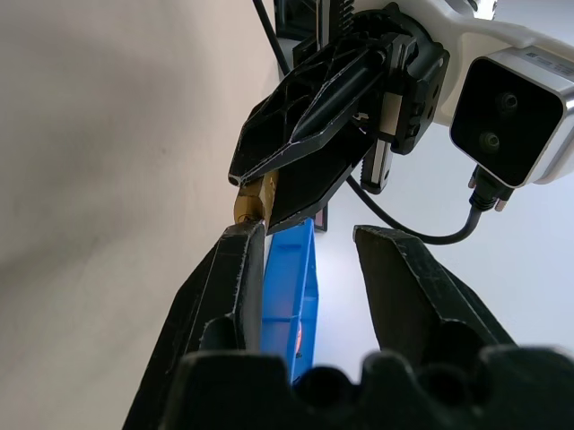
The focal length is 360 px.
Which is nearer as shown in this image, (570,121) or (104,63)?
(570,121)

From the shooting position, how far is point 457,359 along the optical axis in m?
0.064

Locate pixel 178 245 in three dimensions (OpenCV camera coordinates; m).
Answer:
(-0.079, 0.024, 0.269)

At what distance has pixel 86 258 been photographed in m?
0.175

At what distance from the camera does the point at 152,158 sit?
227 mm

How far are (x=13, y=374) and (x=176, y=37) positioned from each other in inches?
8.80

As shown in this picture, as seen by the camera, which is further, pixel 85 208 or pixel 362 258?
pixel 85 208

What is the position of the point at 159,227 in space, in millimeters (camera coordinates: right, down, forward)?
(-84, 8, 240)

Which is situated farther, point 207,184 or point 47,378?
point 207,184

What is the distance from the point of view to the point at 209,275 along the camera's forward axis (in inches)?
2.78

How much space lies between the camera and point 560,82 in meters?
0.109

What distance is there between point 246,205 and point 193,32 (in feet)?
0.737

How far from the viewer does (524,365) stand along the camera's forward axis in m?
0.054

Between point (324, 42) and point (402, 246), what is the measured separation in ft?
0.299

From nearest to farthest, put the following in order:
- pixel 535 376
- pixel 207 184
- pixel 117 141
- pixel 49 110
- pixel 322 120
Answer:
pixel 535 376, pixel 322 120, pixel 49 110, pixel 117 141, pixel 207 184

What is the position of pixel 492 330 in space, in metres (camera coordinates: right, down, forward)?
(0.038, 0.021, 0.064)

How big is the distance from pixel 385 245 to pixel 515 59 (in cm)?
8.7

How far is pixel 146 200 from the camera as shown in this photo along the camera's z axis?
0.735 feet

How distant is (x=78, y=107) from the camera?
165mm

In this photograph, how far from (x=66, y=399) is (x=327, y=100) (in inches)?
7.11

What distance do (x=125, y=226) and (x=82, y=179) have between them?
0.042m

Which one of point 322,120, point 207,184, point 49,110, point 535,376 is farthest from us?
point 207,184

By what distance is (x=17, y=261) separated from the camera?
0.138 meters
